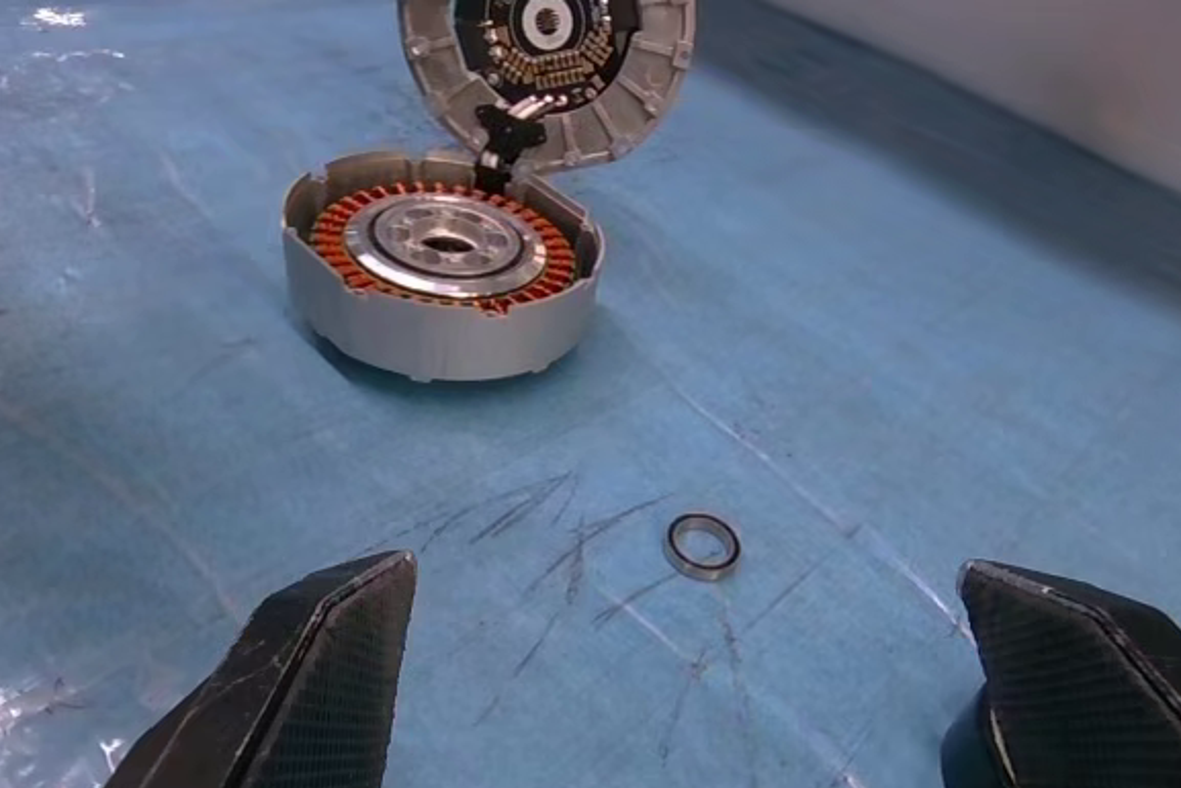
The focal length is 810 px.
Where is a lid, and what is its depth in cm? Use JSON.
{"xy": [584, 70], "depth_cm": 25.9}
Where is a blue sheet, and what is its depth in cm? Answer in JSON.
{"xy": [903, 336], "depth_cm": 29.7}
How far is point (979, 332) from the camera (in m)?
0.309
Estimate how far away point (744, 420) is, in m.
0.246
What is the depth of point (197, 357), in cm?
22.2
